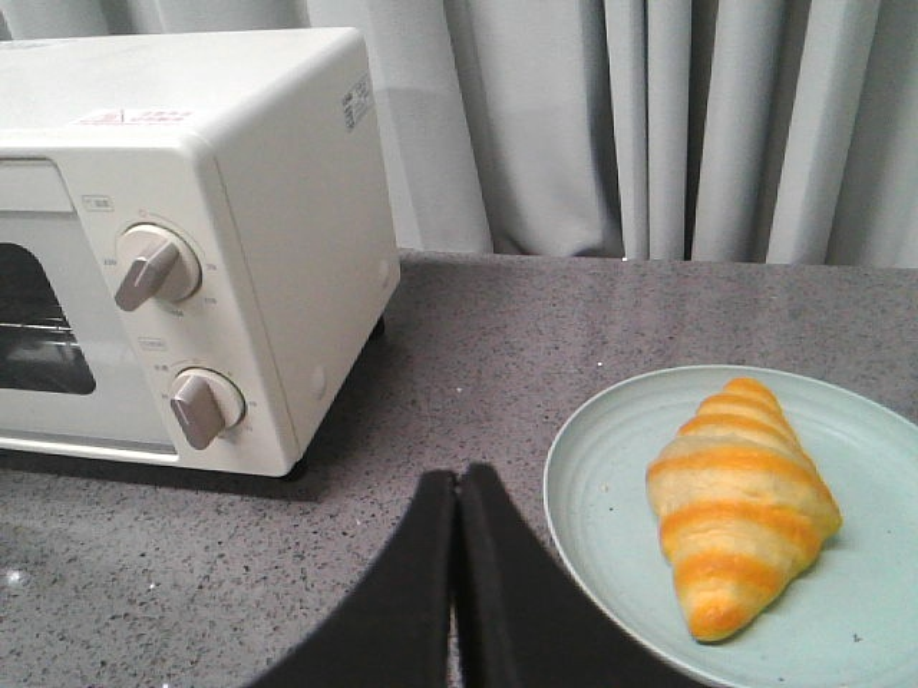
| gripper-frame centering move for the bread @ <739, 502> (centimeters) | right: 12.0 / down: 10.6 |
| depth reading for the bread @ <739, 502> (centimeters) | 30.4 |
